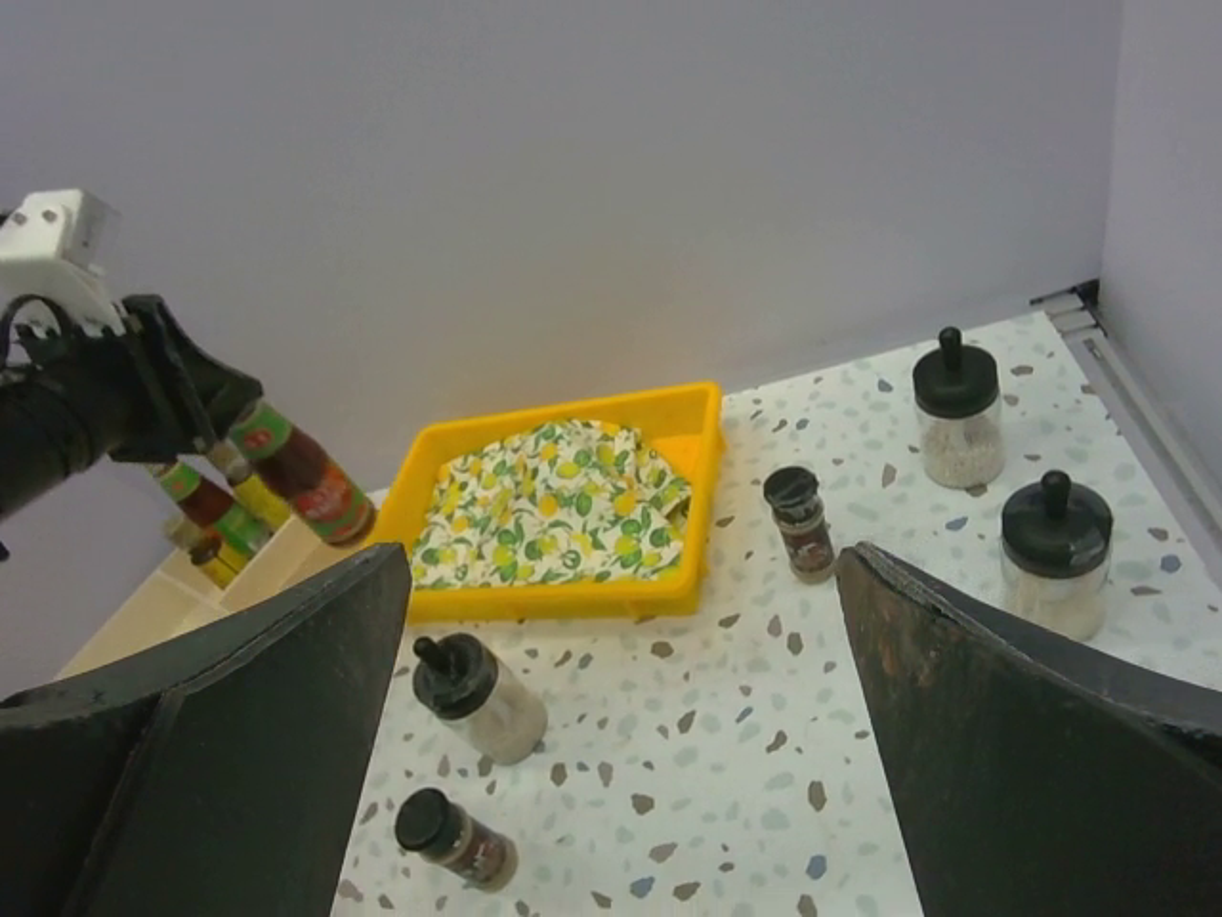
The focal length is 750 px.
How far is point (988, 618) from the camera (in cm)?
10.1
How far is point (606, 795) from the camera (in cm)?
57.0
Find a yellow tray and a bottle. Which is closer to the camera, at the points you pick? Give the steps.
Yellow tray: at (676, 419), depth ≈ 78.6 cm
Bottle: at (294, 467), depth ≈ 56.9 cm
Depths: 56.9 < 78.6
Closer: bottle
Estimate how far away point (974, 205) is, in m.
0.696
